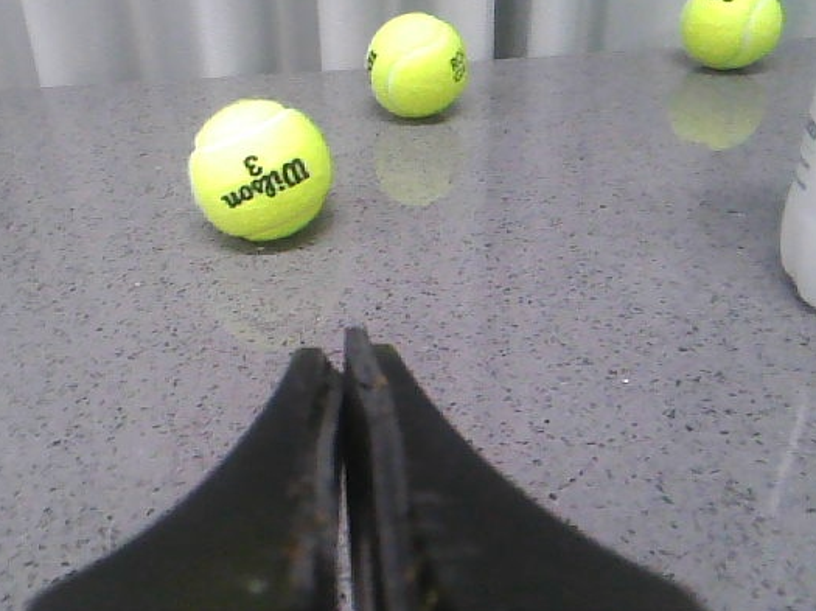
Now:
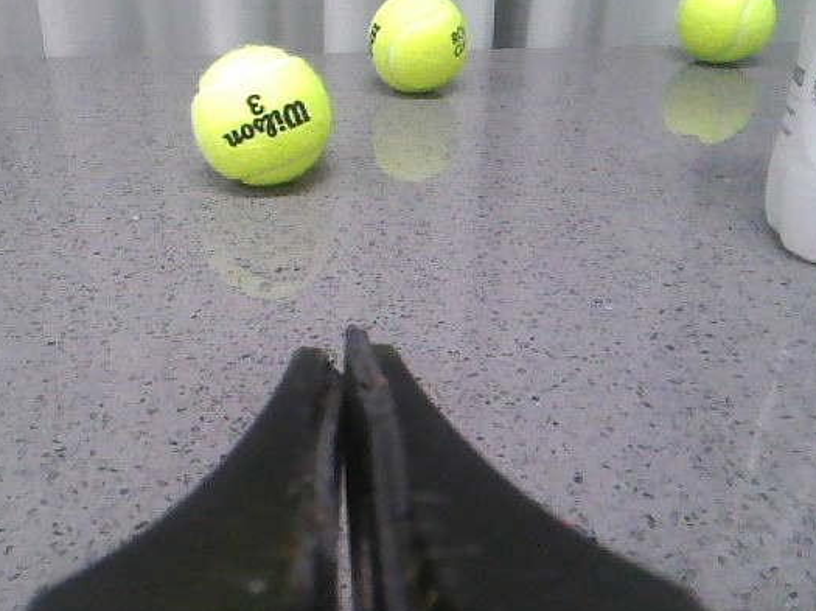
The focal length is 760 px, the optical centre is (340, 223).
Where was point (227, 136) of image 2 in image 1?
[226, 197]
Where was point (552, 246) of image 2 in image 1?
[562, 304]
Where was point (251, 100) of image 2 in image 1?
[248, 161]
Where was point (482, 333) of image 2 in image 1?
[494, 416]
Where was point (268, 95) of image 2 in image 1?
[265, 155]
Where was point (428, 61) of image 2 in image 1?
[427, 88]
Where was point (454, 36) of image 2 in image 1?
[453, 62]
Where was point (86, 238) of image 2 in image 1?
[87, 312]
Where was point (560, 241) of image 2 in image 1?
[570, 298]
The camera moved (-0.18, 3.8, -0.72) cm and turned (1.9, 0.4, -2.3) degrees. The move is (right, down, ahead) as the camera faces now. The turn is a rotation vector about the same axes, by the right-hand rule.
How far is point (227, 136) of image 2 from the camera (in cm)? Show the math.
Same point in image 1: (226, 197)
Lens distortion: small
With the camera's turn undone = (226, 197) rotated by (-1.9, -0.4, 2.3) degrees = (221, 218)
Disparity in y = 218 - 136 = 82 px
Pixels from centre = 218 - 223 = -5 px
Depth = (focal length × move down - pixels from centre × move ahead) / disparity = (760 × 3.8 - (-5) × (-0.72)) / 82 = (2888 - 3.6) / 82 = 2884.4 / 82 = 35.2 cm
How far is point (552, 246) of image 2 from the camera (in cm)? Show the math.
Same point in image 1: (562, 304)
Lens distortion: small
With the camera's turn undone = (562, 304) rotated by (-1.9, -0.4, 2.3) degrees = (553, 338)
Disparity in y = 338 - 246 = 92 px
Pixels from centre = 338 - 223 = 115 px
Depth = (focal length × move down - pixels from centre × move ahead) / disparity = (760 × 3.8 - 115 × (-0.72)) / 92 = (2888 - (-82.8)) / 92 = 2970.8 / 92 = 32.3 cm
